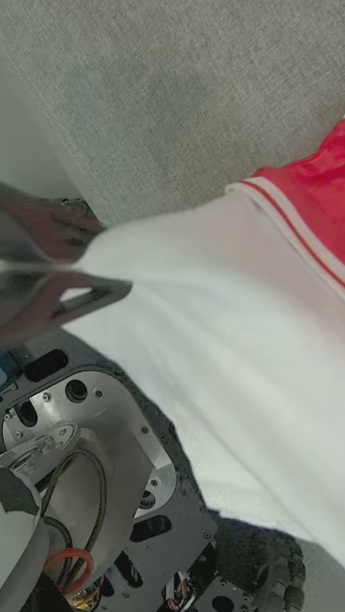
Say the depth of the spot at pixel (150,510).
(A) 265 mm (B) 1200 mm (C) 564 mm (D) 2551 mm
(C) 564 mm
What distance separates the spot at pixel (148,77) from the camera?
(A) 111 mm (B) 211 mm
(B) 211 mm
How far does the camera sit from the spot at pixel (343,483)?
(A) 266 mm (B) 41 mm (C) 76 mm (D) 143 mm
(D) 143 mm
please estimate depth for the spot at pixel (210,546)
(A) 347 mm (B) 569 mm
(B) 569 mm
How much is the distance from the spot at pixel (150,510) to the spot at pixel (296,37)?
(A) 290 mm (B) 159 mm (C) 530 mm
(C) 530 mm
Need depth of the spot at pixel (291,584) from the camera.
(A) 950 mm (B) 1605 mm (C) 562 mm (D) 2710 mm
(C) 562 mm
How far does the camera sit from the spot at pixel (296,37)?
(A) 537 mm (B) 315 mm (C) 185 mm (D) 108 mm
(C) 185 mm
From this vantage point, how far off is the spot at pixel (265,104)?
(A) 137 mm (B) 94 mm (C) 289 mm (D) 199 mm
(D) 199 mm
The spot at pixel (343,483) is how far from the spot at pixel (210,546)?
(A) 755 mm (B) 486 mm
(B) 486 mm
